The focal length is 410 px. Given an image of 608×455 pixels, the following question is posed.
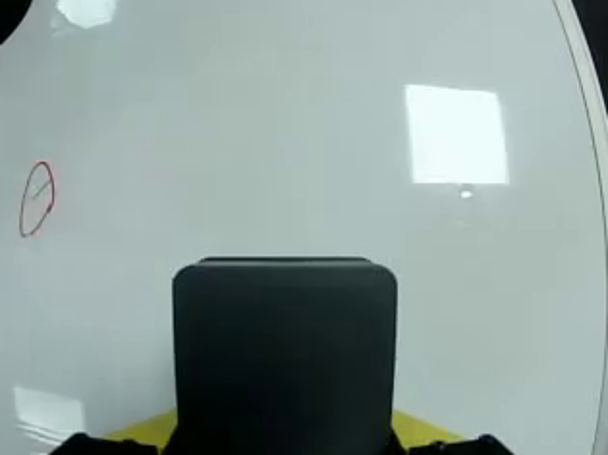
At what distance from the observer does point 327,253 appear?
0.20 metres

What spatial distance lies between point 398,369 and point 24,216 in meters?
0.23

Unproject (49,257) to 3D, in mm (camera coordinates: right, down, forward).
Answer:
(-146, 15, 201)

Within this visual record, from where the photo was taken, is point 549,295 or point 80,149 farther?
point 80,149

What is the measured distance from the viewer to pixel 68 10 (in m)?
0.23

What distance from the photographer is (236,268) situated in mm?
86

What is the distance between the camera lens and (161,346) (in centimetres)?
19.2

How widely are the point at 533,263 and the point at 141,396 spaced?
0.22m

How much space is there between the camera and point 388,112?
0.20m

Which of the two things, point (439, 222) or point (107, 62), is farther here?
point (107, 62)

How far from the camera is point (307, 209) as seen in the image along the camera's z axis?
0.20 metres

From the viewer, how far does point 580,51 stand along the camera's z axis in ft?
0.68

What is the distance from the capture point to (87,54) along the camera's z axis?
218mm

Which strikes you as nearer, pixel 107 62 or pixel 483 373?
pixel 483 373

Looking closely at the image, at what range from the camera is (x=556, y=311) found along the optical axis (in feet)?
0.61

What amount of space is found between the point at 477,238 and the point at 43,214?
0.793ft

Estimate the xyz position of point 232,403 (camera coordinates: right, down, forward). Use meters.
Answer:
(-0.015, 0.039, 0.082)

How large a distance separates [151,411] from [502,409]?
18.7 cm

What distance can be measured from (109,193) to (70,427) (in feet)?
0.46

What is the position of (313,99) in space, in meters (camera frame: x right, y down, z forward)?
(0.006, -0.067, 0.206)

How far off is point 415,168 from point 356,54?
71 millimetres
